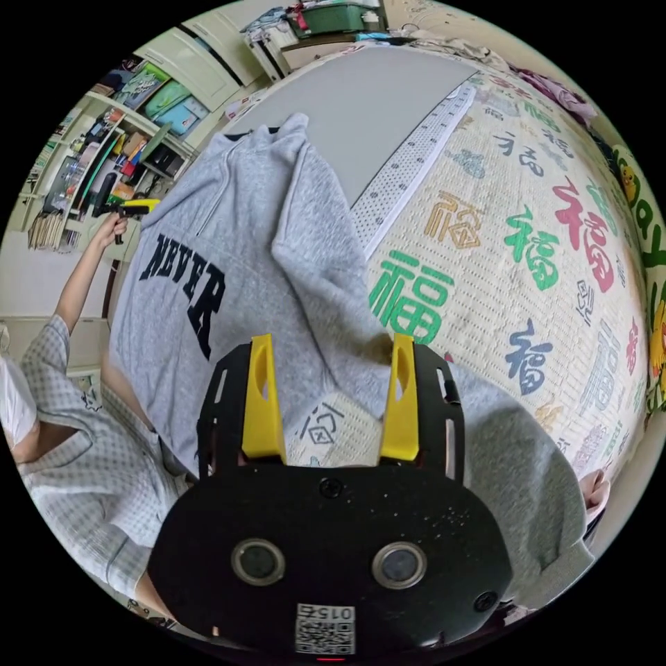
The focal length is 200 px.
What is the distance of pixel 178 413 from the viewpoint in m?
0.34

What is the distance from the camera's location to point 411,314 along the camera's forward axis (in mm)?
249

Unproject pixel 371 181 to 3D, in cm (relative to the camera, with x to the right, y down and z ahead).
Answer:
(5.7, -24.5, 24.6)

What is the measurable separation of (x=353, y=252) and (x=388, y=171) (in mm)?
160

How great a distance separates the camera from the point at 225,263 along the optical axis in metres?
0.30

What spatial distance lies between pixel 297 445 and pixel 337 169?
45.9 cm

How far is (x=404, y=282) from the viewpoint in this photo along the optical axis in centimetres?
25.1

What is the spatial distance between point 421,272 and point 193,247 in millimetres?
431

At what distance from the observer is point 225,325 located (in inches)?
11.81

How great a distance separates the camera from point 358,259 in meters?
0.25

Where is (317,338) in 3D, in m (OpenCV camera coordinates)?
(-0.023, -0.002, 0.252)

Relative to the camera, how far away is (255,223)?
28.4 centimetres

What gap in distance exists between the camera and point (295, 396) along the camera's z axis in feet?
0.92

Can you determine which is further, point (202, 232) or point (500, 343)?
point (202, 232)

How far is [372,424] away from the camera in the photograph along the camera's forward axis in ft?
0.87

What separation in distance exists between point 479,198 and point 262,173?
14.64 inches

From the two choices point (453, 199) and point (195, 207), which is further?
point (195, 207)

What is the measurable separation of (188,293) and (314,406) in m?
0.33

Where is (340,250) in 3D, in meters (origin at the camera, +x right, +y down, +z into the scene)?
(0.008, -0.120, 0.250)

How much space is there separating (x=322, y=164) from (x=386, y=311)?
0.822 ft
